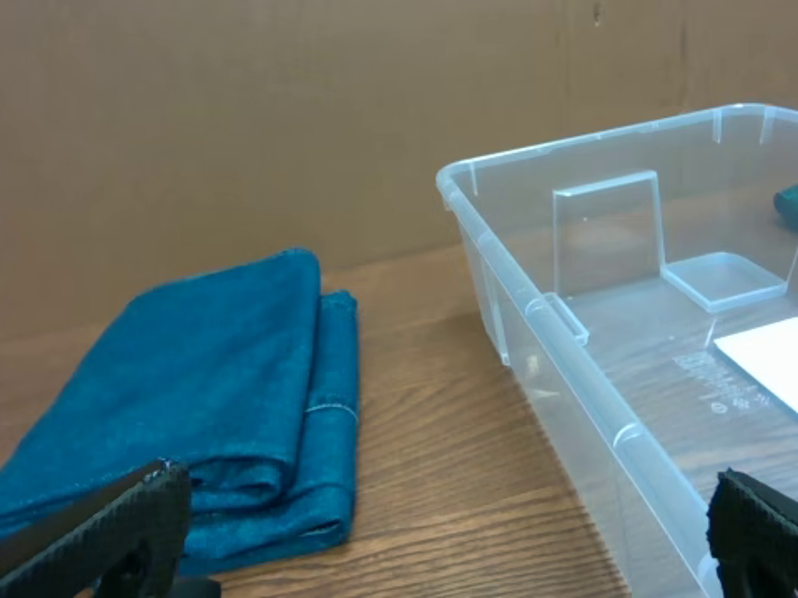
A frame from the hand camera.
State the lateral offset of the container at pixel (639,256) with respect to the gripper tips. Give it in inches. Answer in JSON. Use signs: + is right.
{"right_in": 6.5}
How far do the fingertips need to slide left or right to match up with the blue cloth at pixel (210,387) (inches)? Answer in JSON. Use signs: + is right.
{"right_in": -6.1}
